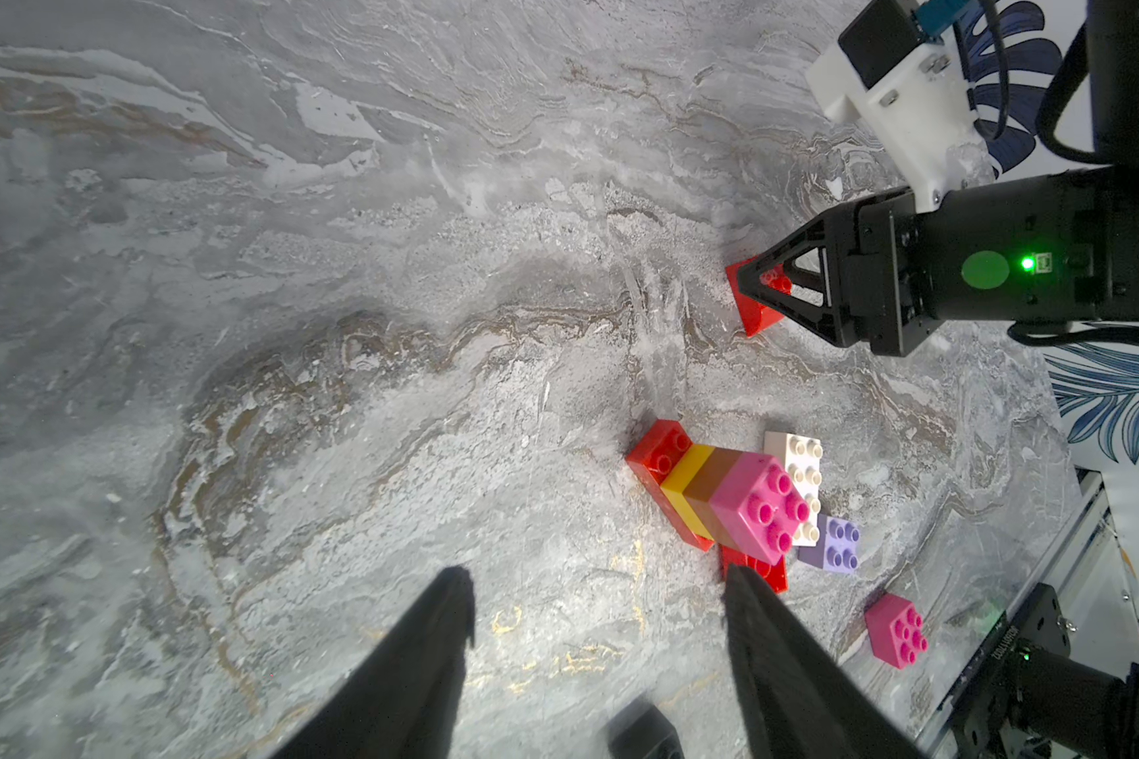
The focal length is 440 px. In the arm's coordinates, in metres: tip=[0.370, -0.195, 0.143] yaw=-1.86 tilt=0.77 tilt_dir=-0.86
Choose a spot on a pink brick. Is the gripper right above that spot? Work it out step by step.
Pink brick: at (893, 620)
Going straight down, the gripper lands at: (473, 498)
Offset right in the image ~ 0.292 m
Offset up in the image ~ -0.101 m
Image right, in the arm's axes = (cos(yaw), sin(yaw)) = (cos(-1.86), sin(-1.86)) = (-0.285, -0.958)
Image up, in the arm's axes = (-sin(yaw), cos(yaw)) = (0.958, -0.285)
Move = offset right * image right + offset up * image up = 0.292 * (-0.285, -0.958) + (-0.101) * (0.958, -0.285) = (-0.180, -0.251) m
Goal = tip + move = (0.370, -0.195) + (-0.180, -0.251) = (0.190, -0.446) m
Length of the move = sqrt((-0.180)**2 + (-0.251)**2) = 0.309 m
Lined up (within 0.02 m)? 0.309 >= 0.02, so no
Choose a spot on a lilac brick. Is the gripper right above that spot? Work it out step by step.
Lilac brick: at (836, 557)
Going straight down, the gripper lands at: (473, 498)
Offset right in the image ~ 0.232 m
Offset up in the image ~ -0.052 m
Image right, in the arm's axes = (cos(yaw), sin(yaw)) = (cos(-1.86), sin(-1.86)) = (-0.285, -0.958)
Image up, in the arm's axes = (-sin(yaw), cos(yaw)) = (0.958, -0.285)
Move = offset right * image right + offset up * image up = 0.232 * (-0.285, -0.958) + (-0.052) * (0.958, -0.285) = (-0.116, -0.207) m
Goal = tip + move = (0.370, -0.195) + (-0.116, -0.207) = (0.254, -0.402) m
Length of the move = sqrt((-0.116)**2 + (-0.207)**2) = 0.237 m
Lined up (within 0.02 m)? 0.237 >= 0.02, so no
